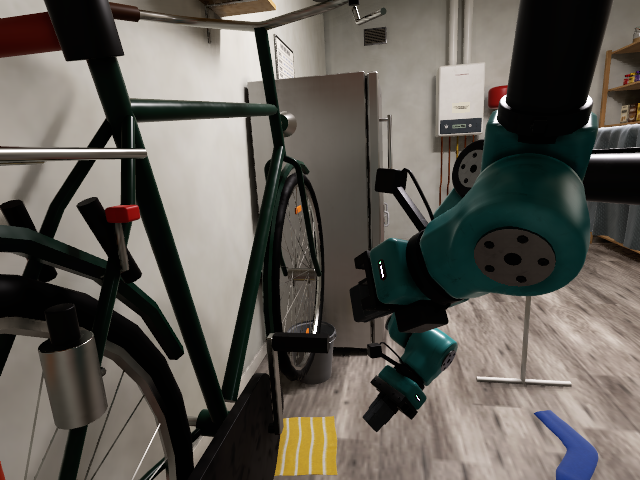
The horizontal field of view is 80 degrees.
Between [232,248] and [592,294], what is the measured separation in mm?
2587

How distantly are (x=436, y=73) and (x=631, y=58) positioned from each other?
6.009ft

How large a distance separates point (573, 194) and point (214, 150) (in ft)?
4.92

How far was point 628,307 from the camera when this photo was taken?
2517mm

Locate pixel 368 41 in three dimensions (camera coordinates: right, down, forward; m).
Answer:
(0.520, -2.128, 4.121)

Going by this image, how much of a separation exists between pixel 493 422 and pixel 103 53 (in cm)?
173.1

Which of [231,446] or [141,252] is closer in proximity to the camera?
[231,446]

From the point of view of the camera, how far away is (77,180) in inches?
16.15

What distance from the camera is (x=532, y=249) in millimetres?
250

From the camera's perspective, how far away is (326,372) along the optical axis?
6.113 ft

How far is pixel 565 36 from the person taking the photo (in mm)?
243

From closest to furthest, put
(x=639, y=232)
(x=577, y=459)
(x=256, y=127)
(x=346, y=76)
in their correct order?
(x=639, y=232), (x=577, y=459), (x=346, y=76), (x=256, y=127)

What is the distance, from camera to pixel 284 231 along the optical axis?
6.670 ft

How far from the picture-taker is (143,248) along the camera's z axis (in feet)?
3.71

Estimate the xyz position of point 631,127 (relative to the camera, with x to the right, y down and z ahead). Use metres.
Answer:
(0.749, -0.271, 0.925)

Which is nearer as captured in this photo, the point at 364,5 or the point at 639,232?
the point at 639,232

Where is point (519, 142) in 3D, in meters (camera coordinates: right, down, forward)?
(0.154, -0.075, 0.296)

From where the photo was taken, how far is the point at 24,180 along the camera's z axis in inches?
30.27

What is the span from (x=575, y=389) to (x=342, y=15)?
13.137 ft

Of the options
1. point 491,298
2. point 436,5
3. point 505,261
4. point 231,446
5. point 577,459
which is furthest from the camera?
point 436,5

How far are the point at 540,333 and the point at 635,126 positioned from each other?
164.3 cm

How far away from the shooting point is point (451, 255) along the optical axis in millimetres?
288

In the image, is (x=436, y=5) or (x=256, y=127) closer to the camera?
(x=256, y=127)
